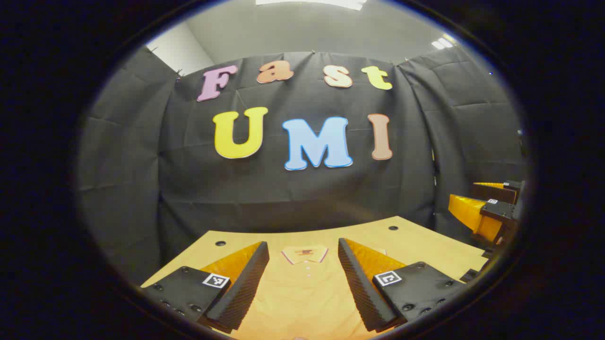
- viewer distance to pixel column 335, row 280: 0.352 metres.
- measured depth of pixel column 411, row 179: 0.816 metres.
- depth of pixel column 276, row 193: 0.831 metres.
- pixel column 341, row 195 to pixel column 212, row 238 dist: 0.770 metres.
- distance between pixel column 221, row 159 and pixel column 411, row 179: 1.225 metres.
